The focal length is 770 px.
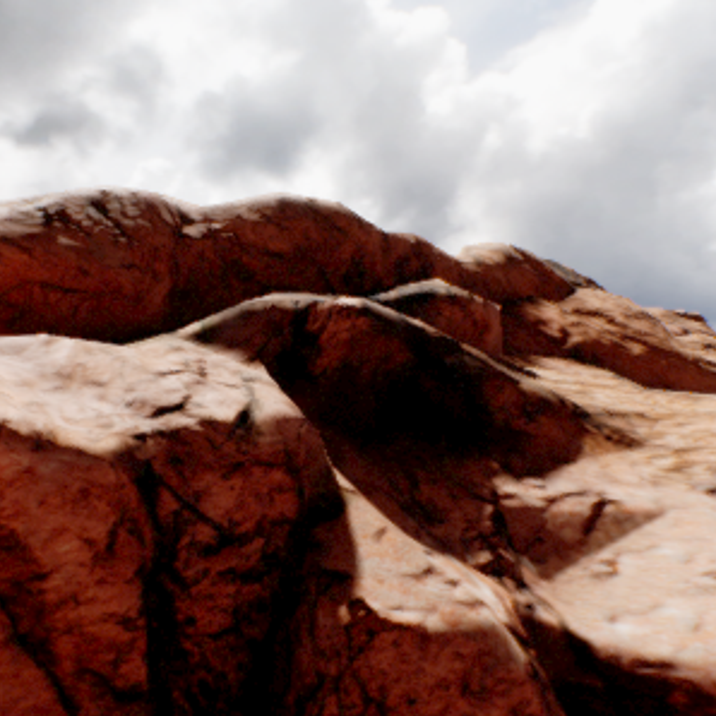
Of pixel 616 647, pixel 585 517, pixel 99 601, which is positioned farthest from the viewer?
pixel 585 517

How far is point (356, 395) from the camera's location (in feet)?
69.5

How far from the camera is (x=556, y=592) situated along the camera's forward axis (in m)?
17.1

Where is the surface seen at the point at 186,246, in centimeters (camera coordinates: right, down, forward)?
(-585, -372, 2538)

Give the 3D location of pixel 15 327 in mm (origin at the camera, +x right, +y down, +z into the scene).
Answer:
(-10548, -938, 22319)

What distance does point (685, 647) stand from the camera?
14.9m

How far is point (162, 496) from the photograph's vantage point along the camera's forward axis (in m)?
14.7

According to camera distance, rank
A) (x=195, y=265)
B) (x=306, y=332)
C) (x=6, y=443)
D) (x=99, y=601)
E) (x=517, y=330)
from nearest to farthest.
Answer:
(x=6, y=443), (x=99, y=601), (x=306, y=332), (x=195, y=265), (x=517, y=330)

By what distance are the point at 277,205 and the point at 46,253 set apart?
8.58m

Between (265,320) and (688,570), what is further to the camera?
(265,320)

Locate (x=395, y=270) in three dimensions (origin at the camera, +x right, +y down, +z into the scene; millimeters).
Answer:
(1181, -3236, 29702)

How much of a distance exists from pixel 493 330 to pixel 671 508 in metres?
10.7

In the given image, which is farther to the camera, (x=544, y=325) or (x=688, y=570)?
(x=544, y=325)

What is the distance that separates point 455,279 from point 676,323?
79.2 feet

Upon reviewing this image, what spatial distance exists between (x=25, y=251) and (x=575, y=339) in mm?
21847

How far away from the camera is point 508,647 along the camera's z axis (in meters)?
13.9

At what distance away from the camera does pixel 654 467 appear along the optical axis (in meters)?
21.5

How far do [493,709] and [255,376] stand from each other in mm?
9775

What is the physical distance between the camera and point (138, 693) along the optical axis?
1382 cm

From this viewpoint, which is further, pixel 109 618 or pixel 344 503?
pixel 344 503

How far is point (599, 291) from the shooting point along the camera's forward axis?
129ft

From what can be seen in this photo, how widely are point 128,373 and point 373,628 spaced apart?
8.18 m

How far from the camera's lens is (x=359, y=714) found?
43.5ft
